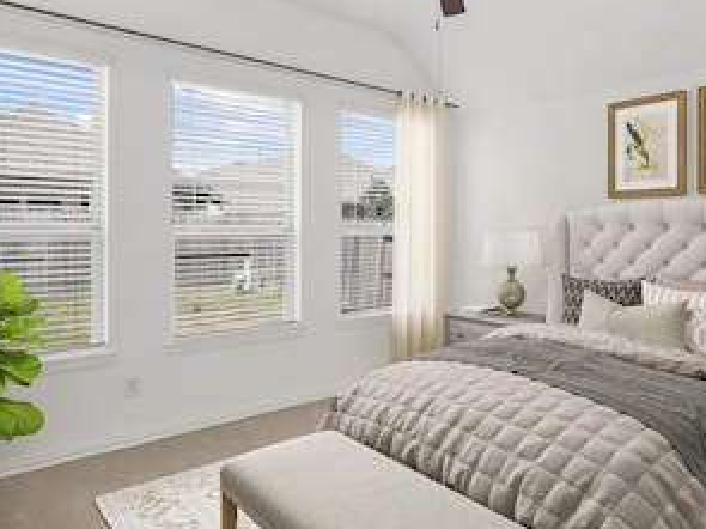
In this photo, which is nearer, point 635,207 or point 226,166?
point 635,207

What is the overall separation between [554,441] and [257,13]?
347 cm

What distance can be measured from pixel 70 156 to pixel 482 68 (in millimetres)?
2779

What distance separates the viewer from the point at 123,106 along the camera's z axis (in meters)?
3.82

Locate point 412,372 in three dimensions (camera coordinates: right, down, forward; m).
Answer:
(0.30, 0.47, 2.69)

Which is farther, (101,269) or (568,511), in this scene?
(101,269)

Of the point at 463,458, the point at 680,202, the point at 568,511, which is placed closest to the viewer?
the point at 568,511

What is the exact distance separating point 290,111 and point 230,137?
0.48m

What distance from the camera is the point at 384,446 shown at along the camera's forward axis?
239cm

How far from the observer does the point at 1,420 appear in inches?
111

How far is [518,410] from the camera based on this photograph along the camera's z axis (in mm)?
2109

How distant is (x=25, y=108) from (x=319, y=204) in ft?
5.96

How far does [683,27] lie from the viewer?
3004 millimetres

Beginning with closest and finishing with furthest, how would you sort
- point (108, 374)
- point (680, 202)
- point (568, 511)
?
point (568, 511)
point (680, 202)
point (108, 374)

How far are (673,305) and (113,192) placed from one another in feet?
10.7

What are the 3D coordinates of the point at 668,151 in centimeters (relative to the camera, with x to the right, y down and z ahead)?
(203, -72, 334)

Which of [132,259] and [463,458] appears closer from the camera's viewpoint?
[463,458]

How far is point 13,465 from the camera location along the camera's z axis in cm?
364

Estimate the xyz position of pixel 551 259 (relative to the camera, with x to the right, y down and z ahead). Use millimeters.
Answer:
(1439, -41, 3962)

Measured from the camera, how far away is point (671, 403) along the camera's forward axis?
2038 millimetres

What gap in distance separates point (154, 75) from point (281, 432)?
235 centimetres

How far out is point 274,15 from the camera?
4191 millimetres

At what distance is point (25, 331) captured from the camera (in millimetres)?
2918
